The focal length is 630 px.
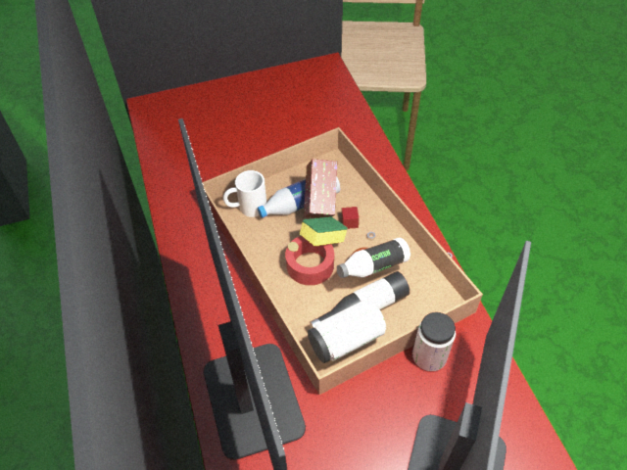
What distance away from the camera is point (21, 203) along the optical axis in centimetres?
253.3

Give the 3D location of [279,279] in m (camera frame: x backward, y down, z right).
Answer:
(-1.469, 0.104, -0.079)

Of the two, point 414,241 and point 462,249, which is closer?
point 414,241

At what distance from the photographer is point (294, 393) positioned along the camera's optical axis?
1291 millimetres

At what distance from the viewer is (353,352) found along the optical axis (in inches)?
53.28

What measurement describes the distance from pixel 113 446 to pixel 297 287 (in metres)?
0.728

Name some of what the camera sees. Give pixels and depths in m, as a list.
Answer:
- bottle (372, 293): 1.373 m
- sponge (323, 231): 1.422 m
- mug (248, 198): 1.529 m
- cube (350, 217): 1.530 m

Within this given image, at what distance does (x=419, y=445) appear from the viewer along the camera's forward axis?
4.013 ft

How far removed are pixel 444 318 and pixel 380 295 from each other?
0.553ft

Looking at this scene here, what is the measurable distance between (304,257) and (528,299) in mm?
1184

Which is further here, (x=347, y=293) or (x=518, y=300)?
(x=347, y=293)

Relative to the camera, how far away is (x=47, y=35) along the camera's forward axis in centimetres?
113.0

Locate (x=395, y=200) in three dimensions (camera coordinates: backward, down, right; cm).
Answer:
(-153.8, -8.4, 19.9)

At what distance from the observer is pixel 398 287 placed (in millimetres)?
1387

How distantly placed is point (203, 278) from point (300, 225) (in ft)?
0.900

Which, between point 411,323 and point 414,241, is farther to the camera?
point 414,241

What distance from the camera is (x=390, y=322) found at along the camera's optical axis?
139.6cm

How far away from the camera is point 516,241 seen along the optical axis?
250.9 cm
